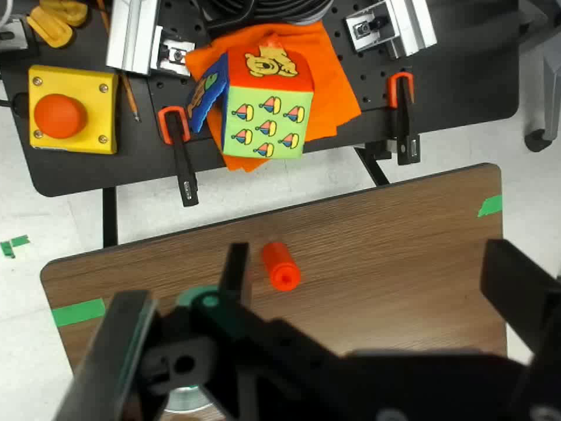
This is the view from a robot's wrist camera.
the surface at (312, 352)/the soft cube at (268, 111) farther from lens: soft cube at (268, 111)
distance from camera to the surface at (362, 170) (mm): 1309
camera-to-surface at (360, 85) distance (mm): 508
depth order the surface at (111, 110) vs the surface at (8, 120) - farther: surface at (8, 120)
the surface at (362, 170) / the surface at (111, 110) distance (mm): 983
